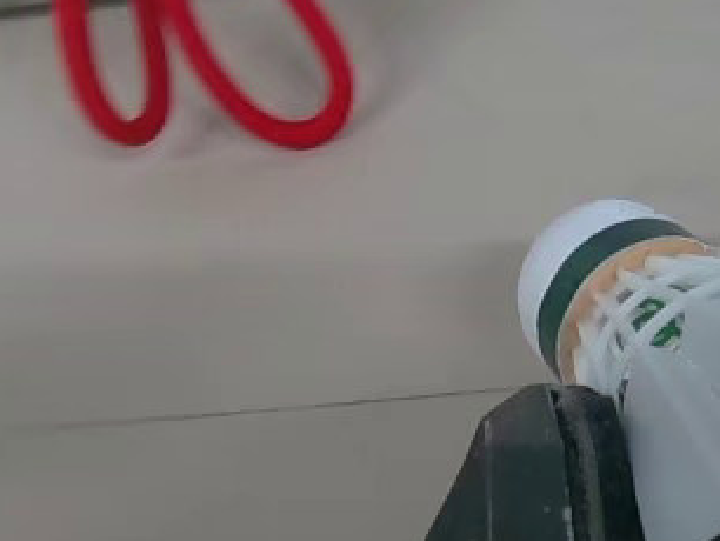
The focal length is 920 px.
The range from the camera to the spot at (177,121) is 18.8 cm.
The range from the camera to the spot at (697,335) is 9.0 cm.
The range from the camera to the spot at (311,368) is 13.2 cm.
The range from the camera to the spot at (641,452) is 7.2 cm.
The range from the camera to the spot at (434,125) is 17.1 cm.
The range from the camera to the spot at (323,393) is 12.8 cm.
